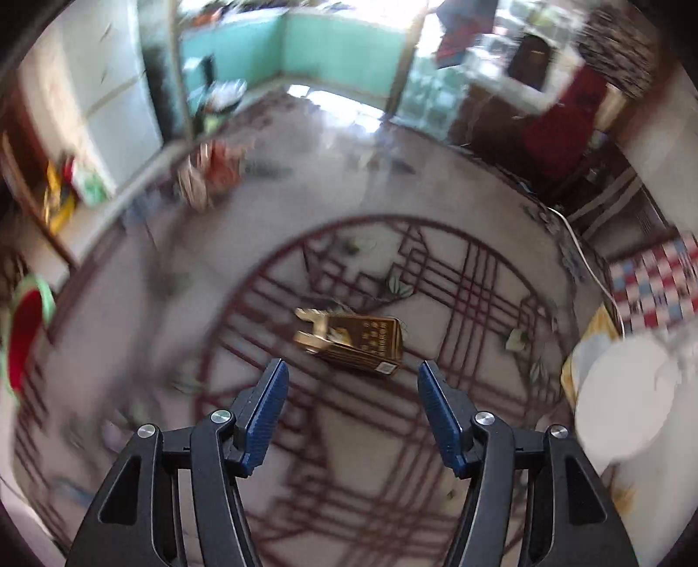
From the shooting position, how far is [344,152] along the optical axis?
33.4 cm

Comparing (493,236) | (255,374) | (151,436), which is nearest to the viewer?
(151,436)

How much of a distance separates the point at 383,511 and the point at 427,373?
16.9 centimetres

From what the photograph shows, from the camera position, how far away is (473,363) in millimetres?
238

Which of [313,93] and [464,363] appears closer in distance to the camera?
[464,363]

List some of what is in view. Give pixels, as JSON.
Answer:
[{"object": "white plate", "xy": [624, 401]}, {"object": "gold-brown crumpled box", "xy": [351, 339]}]

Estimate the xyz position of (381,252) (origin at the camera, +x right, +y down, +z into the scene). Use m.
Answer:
(0.032, -0.043, 0.272)

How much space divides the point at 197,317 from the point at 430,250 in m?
0.246

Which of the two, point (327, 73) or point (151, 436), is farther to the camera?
point (327, 73)

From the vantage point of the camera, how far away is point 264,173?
0.296 metres

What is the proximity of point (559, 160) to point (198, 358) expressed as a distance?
3.358 feet

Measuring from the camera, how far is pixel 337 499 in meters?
0.171

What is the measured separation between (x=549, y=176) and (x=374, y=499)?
0.998 m

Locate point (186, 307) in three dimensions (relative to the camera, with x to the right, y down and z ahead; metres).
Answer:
(-0.151, 0.011, 0.216)

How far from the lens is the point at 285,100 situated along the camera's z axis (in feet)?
1.253

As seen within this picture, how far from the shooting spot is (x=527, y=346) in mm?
256

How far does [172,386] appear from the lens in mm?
185

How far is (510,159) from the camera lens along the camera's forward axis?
0.723m
